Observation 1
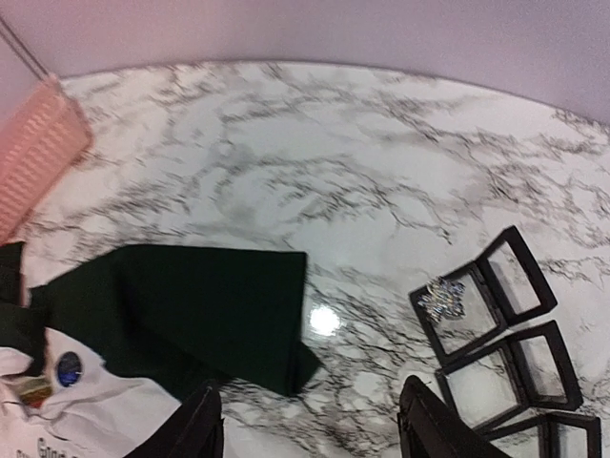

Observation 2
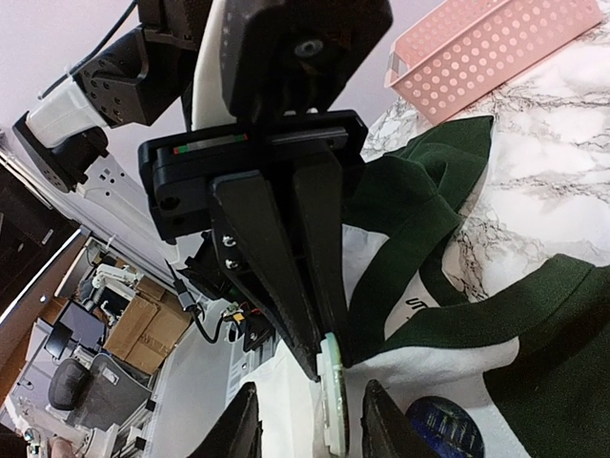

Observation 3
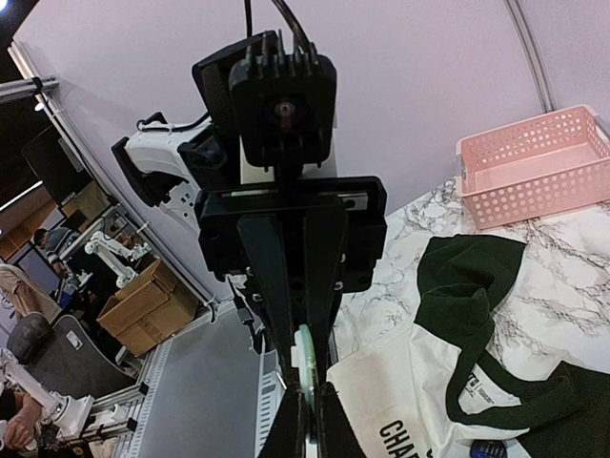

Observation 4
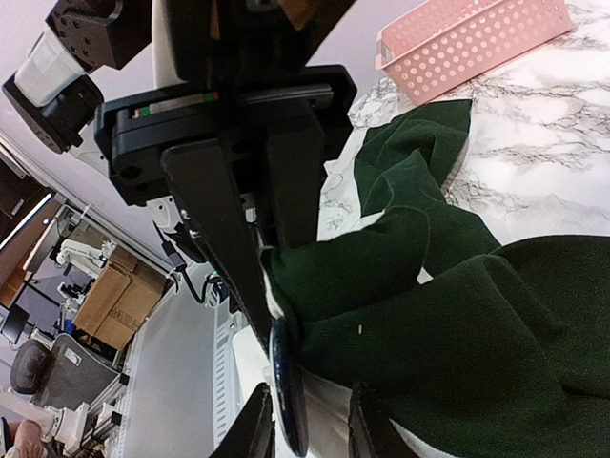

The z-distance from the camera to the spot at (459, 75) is 0.375 meters.
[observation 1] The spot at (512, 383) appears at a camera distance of 0.217 meters.
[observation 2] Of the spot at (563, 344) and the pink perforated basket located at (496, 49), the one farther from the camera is the pink perforated basket located at (496, 49).
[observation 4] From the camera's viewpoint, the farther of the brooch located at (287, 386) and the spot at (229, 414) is the spot at (229, 414).
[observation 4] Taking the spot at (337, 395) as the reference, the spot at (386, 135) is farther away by 0.324 meters.
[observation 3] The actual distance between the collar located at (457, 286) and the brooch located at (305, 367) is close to 0.345 meters.
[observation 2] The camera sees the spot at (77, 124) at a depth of 0.242 meters.
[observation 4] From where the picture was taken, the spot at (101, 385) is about 1.177 meters away.
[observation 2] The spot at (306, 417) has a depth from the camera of 0.261 meters.
